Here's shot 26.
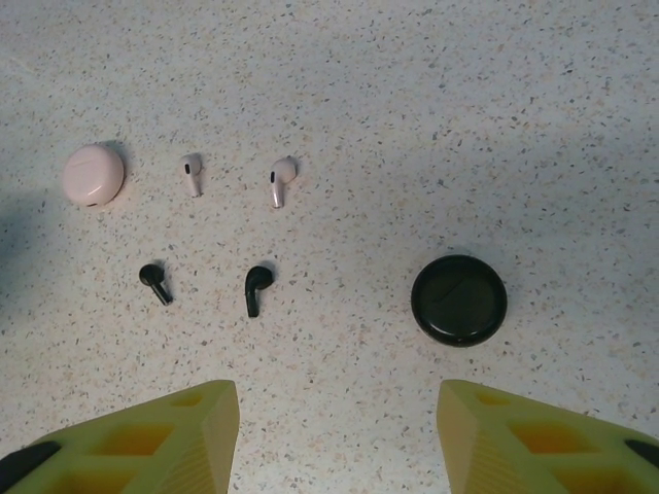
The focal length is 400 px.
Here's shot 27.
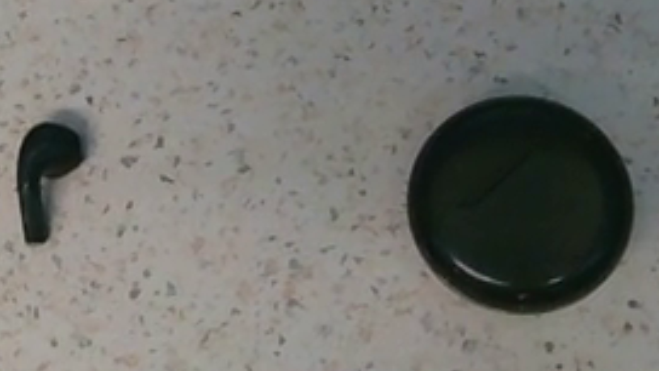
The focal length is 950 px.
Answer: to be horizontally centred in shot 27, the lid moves left.
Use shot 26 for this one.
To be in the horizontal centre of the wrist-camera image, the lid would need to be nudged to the left.
